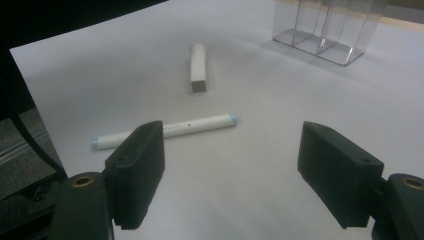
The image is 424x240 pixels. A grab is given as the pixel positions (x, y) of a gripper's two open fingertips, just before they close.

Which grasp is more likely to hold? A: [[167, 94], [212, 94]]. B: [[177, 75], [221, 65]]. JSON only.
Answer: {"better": "B", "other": "slips"}

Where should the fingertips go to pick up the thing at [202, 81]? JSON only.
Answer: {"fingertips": [[184, 71], [214, 69]]}

